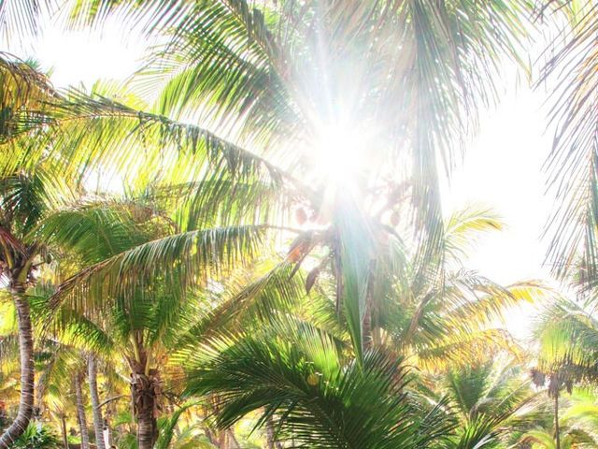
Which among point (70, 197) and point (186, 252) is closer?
point (186, 252)

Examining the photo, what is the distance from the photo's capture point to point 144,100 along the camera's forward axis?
27.2 ft

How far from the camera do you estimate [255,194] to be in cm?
701

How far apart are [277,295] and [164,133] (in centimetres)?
282

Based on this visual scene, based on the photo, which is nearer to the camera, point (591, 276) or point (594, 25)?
point (594, 25)

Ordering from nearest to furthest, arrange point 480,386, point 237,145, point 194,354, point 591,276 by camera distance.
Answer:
1. point 591,276
2. point 194,354
3. point 237,145
4. point 480,386

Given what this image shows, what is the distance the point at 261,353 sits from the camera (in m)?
4.91

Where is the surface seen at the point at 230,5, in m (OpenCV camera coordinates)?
(-0.65, -2.08, 5.98)

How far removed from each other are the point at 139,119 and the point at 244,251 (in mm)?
1969

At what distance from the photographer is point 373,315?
980 cm

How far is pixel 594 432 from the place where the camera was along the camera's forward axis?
57.8ft

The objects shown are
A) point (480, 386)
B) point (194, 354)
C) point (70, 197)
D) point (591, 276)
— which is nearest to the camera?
point (591, 276)

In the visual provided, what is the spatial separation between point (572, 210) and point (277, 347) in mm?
2402

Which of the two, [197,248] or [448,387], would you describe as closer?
[197,248]

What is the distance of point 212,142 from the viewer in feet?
20.8

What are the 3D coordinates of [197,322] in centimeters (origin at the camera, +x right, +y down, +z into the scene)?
(-141, 136, 881)

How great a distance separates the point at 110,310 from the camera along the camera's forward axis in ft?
28.3

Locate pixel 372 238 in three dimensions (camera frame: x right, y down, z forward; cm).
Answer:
(71, 13, 608)

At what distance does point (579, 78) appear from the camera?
334cm

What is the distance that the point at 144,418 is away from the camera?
8953 mm

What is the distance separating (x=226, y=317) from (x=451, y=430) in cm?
329

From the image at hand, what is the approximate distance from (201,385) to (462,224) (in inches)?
257

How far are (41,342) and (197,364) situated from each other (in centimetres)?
531
